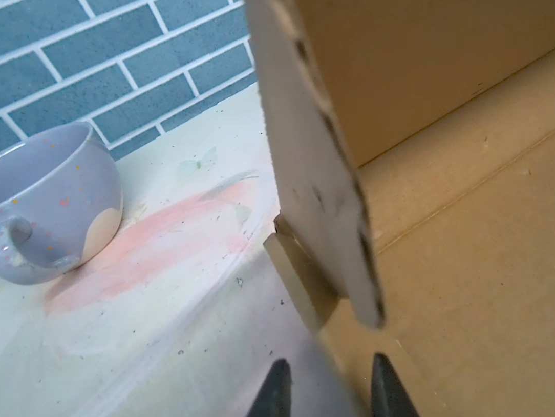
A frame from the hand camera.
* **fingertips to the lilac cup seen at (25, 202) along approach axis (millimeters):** 132
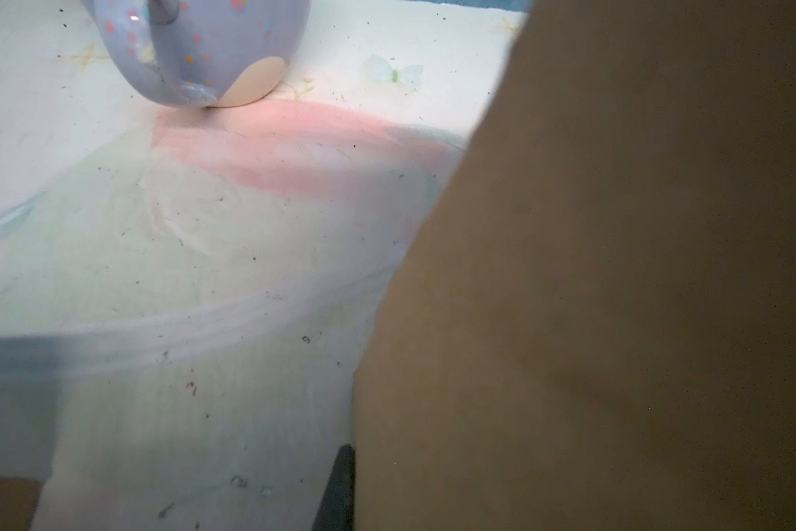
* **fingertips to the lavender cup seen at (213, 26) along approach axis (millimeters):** 103
